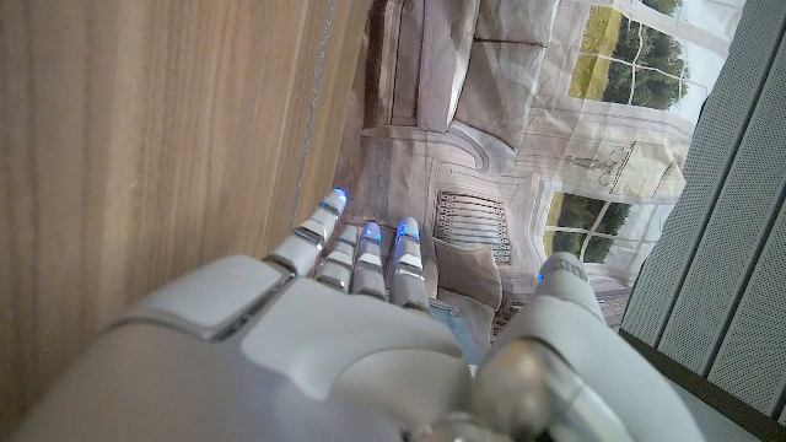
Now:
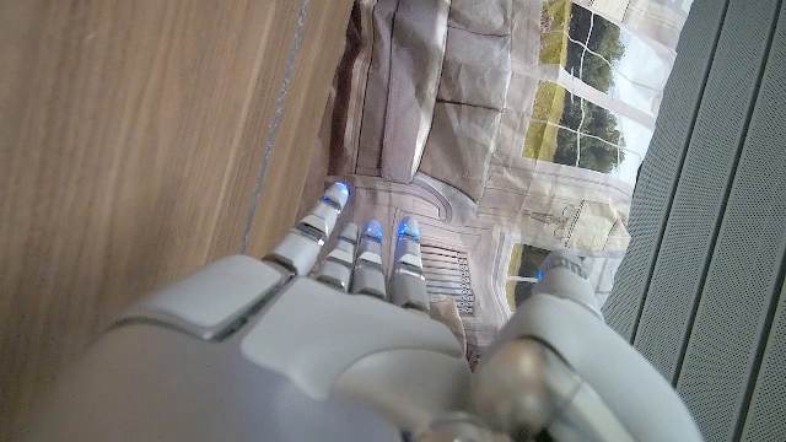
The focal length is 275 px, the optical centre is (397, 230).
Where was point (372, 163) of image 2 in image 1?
[408, 113]
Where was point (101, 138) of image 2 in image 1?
[200, 65]
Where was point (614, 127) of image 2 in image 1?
[678, 55]
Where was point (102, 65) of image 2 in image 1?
out of view
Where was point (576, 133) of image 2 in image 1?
[631, 65]
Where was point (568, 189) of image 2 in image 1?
[617, 130]
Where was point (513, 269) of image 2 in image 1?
[552, 219]
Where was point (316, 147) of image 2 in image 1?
[351, 100]
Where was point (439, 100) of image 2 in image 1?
[476, 39]
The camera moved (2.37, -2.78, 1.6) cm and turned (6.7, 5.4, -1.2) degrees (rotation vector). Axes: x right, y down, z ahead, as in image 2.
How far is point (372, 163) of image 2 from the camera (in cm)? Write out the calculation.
In image 1: (408, 113)
Lens distortion: small, but non-square pixels can throw off triangulation
Depth ≈ 56.6 cm
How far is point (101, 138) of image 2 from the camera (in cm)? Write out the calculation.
In image 1: (200, 65)
Lens distortion: small, but non-square pixels can throw off triangulation
Depth ≈ 13.6 cm
